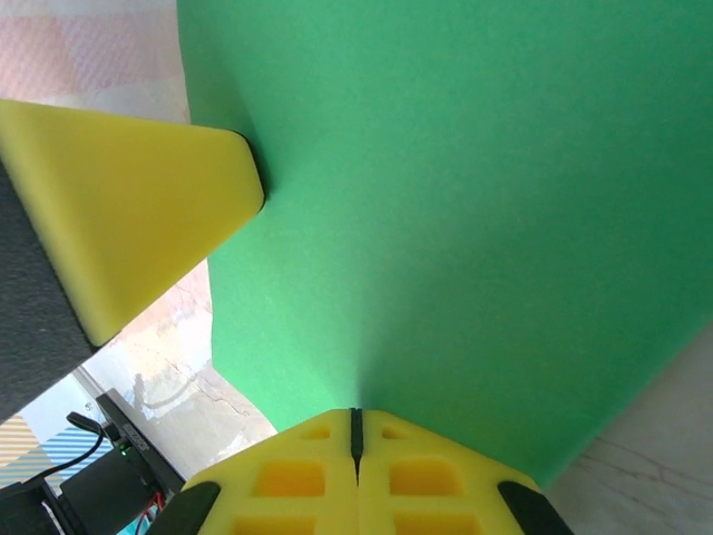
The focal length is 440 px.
the surface at (362, 416) → the surface at (553, 52) length (millimeters): 68
the surface at (409, 298) → the surface at (275, 348) length (millimeters): 53
the surface at (39, 272) → the surface at (178, 435) length (millimeters): 242
depth at the surface at (431, 474) (millimeters): 71
additional distance the surface at (275, 348) beyond the surface at (362, 416) (millimeters): 28
